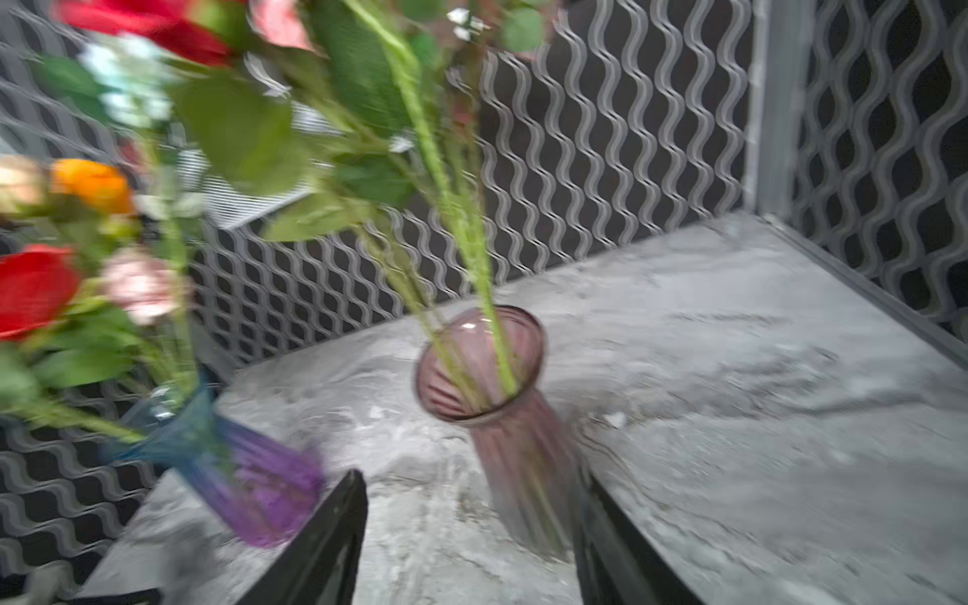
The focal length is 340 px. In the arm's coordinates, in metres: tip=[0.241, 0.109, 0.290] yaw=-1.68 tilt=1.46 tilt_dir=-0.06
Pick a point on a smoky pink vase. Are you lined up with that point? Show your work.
Smoky pink vase: pixel (503, 419)
Going straight down, the gripper lands: below the image
Error right in the image ≈ -0.008 m
Error up in the image ≈ 0.079 m
Image right, in the arm's axes = (cos(yaw), sin(yaw)) = (cos(-1.68), sin(-1.68)) = (-0.109, -0.994)
Image up, in the arm's axes = (-sin(yaw), cos(yaw)) = (0.994, -0.109)
Move = error right × image right + error up × image up = -0.008 × (-0.109, -0.994) + 0.079 × (0.994, -0.109) = (0.079, -0.001) m
New position = tip + move = (0.241, 0.109) + (0.079, -0.001) = (0.320, 0.108) m
Distance to move = √(0.079² + (-0.001)²) = 0.079 m
Lined up (within 0.02 m)? 0.079 ≥ 0.02, so no
